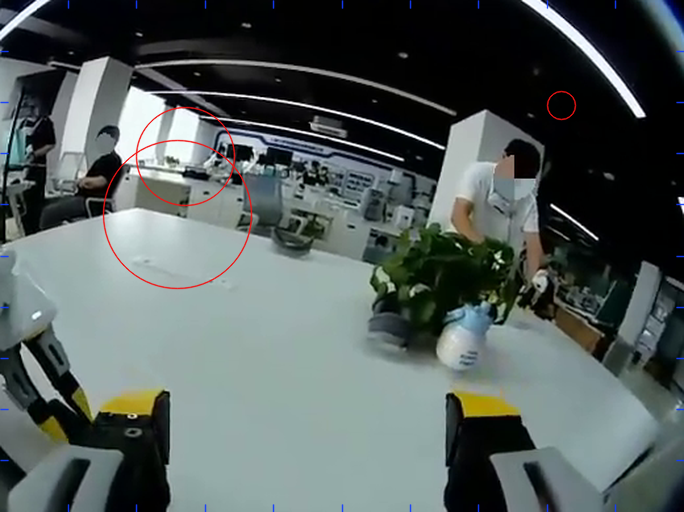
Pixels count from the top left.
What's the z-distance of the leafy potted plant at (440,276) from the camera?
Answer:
58.6 cm
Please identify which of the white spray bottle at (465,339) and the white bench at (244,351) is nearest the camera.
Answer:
the white bench
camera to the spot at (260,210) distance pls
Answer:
253.3 cm
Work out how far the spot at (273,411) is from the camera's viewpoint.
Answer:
34.7 cm
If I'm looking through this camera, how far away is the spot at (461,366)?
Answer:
53.2 cm
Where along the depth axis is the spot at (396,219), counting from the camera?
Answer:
359.7 cm
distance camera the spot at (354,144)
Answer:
550.2 cm
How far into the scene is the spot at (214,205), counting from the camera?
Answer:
277.4 cm
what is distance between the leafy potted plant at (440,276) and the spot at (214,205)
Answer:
278.4 cm
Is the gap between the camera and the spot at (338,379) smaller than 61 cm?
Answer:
yes
